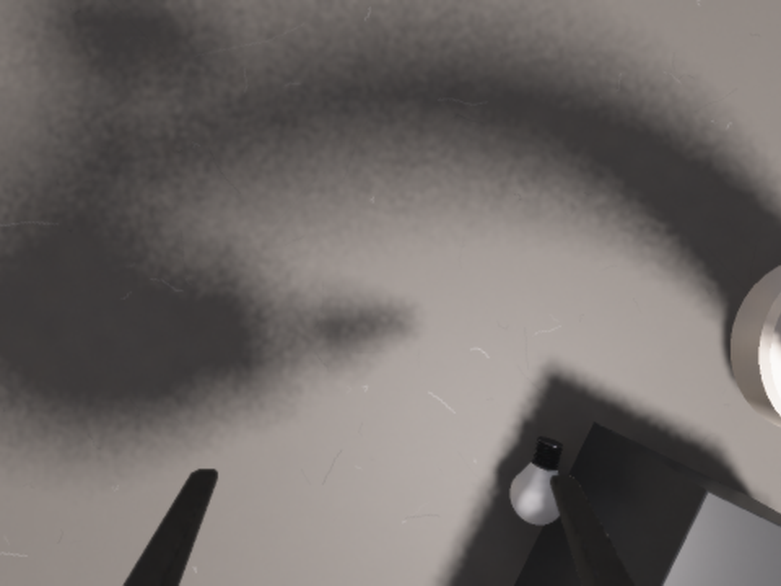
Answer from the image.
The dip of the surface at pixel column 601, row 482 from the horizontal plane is 90°.
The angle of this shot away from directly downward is 6°.
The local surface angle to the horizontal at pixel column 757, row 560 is 0°.
